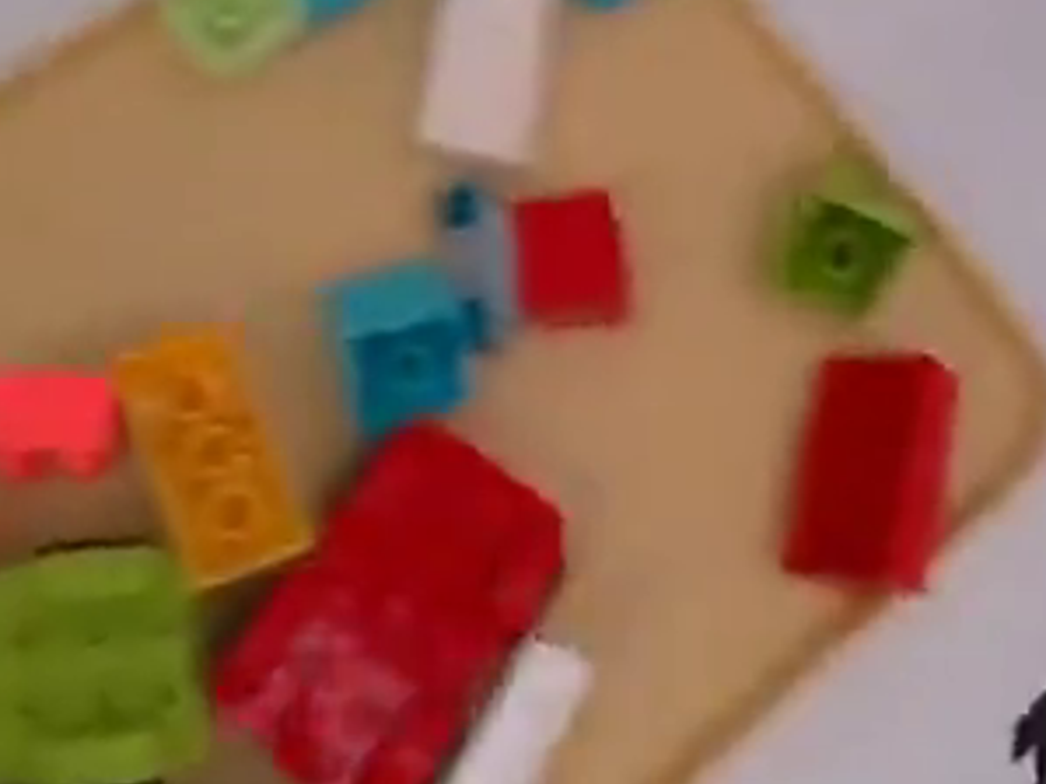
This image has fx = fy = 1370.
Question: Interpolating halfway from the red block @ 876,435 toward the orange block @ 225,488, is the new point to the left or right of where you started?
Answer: left

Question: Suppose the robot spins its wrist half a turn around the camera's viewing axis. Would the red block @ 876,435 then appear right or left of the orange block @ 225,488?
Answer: left

